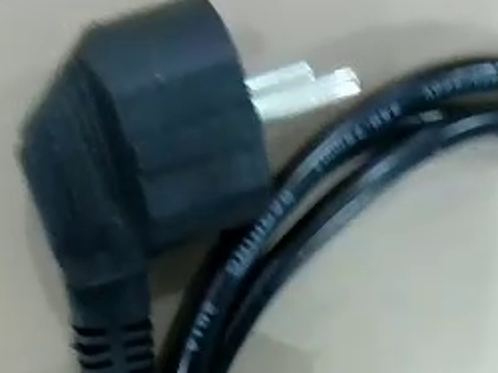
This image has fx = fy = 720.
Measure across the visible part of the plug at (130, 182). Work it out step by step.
Actual size ≈ 3.4 cm
Edges: (28, 116), (210, 235)
Size in pixels = √((210 − 28)² + (235 − 116)²) = 217 px
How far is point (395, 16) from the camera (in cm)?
13.1
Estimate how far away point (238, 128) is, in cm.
10.2
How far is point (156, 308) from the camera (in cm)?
14.0
